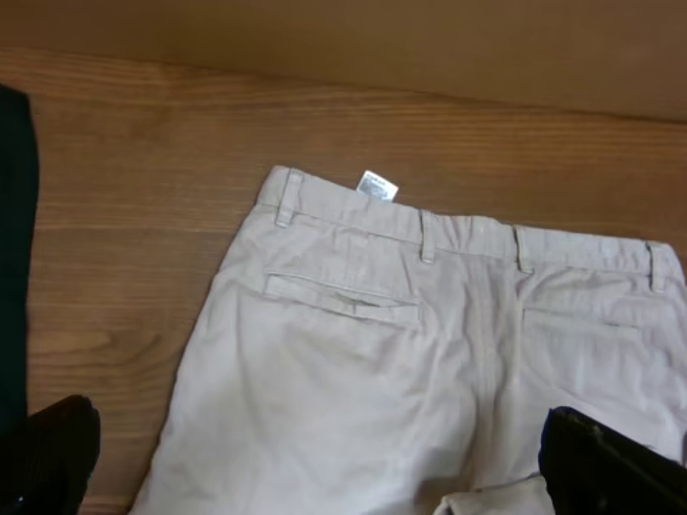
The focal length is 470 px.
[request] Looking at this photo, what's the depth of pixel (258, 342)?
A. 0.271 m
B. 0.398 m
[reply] B. 0.398 m
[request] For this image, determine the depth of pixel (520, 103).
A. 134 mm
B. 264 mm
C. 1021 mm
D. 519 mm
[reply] D. 519 mm
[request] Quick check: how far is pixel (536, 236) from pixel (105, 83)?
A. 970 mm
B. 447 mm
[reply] B. 447 mm
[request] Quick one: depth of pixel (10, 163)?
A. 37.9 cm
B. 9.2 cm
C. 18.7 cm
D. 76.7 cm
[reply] A. 37.9 cm
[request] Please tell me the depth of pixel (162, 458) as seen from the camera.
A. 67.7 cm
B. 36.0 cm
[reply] B. 36.0 cm
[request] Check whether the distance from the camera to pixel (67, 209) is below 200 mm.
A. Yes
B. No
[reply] B. No
